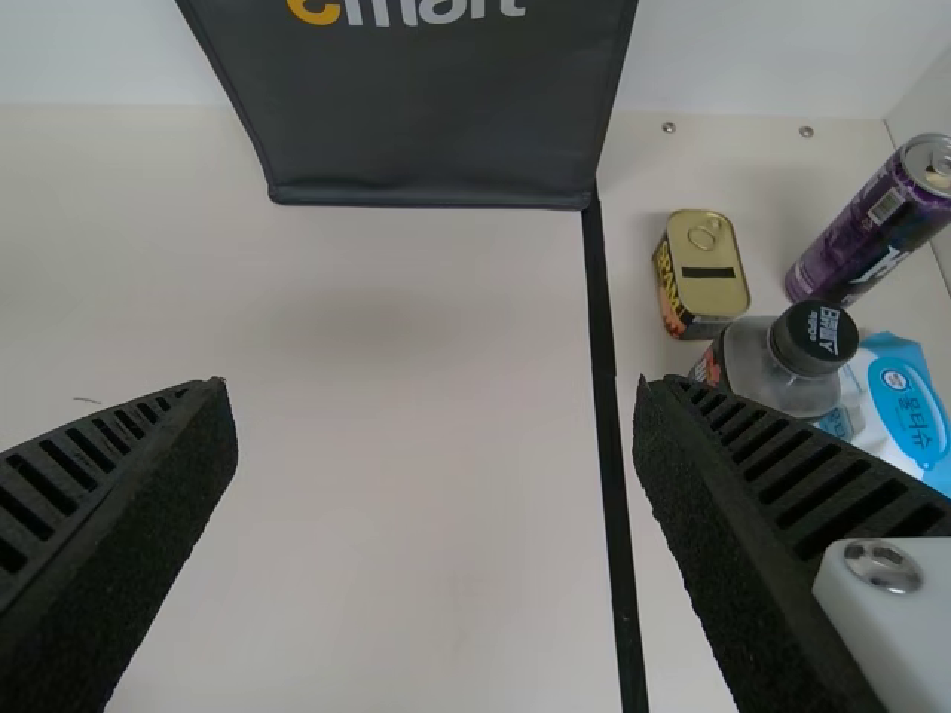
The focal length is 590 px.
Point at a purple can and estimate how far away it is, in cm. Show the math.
Location: (899, 211)
Edge pixels: (853, 201), (907, 255)
Span in the image = √((907 - 853)² + (255 - 201)²) = 76 px
Real span ≈ 5.4 cm
Depth = focal length × real span / span in the image = 590 × 5.4 / 76 = 41.9 cm
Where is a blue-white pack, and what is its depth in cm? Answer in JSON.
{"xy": [893, 416], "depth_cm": 41.1}
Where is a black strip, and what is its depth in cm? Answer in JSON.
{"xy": [596, 263], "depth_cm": 52.7}
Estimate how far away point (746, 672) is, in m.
0.070
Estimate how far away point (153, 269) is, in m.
0.513
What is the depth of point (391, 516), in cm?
42.7
